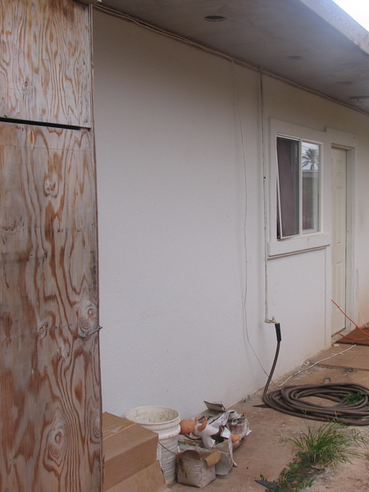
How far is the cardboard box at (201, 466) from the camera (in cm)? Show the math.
Endpoints: (175, 457), (221, 457)
Actual span ≈ 28.2 cm
Apparent span = 221 - 175 = 46 px
Focal length ≈ 570 px
Depth = focal length × actual span / apparent span = 570 × 28.2 / 46 = 349.4 cm
